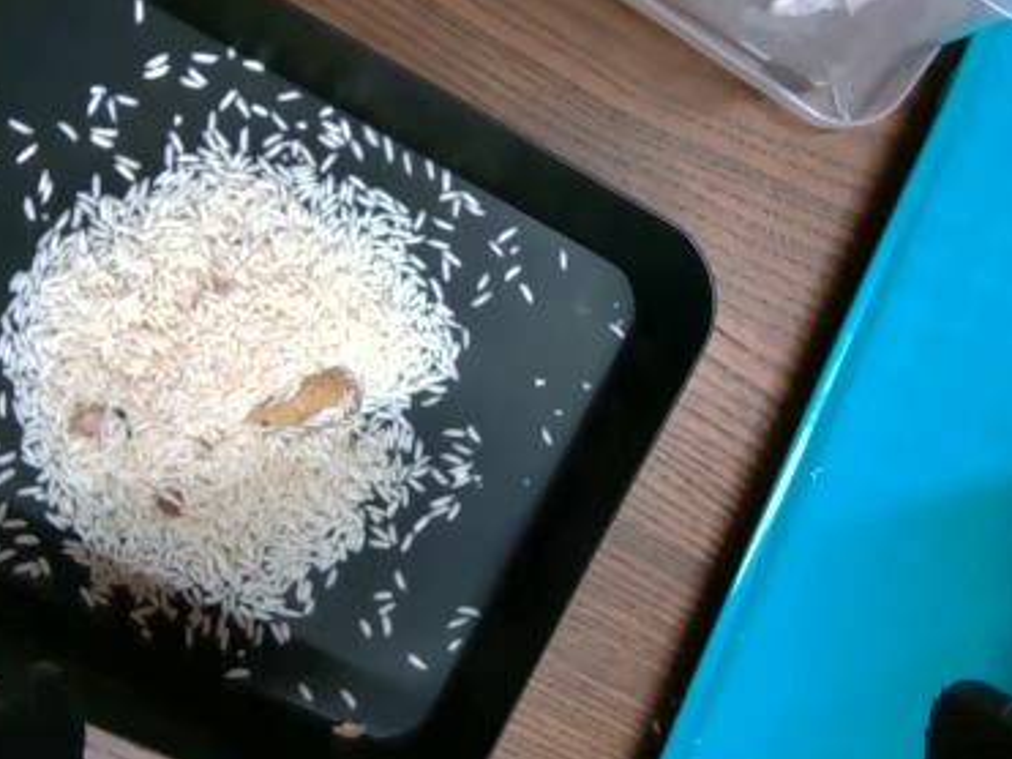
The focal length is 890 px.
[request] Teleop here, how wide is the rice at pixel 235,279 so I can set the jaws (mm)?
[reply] Edge to edge, the rice at pixel 235,279 spans 123 mm.
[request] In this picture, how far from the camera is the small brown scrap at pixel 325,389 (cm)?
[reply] From where the picture was taken, the small brown scrap at pixel 325,389 is about 25.5 cm away.
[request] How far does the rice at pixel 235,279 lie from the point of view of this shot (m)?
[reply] Measured from the camera, the rice at pixel 235,279 is 0.254 m away.
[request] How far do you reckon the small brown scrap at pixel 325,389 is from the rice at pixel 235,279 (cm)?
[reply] Between the small brown scrap at pixel 325,389 and the rice at pixel 235,279, the distance is 4.0 cm.
